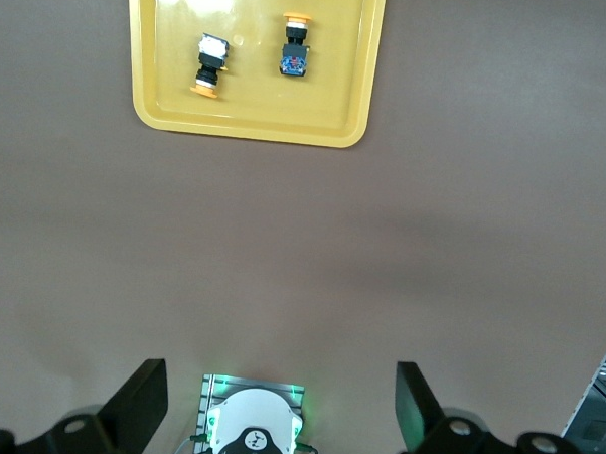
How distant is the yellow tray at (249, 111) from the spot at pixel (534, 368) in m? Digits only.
0.736
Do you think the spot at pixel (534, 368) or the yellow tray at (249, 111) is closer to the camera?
yellow tray at (249, 111)
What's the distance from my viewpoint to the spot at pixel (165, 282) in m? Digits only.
0.678
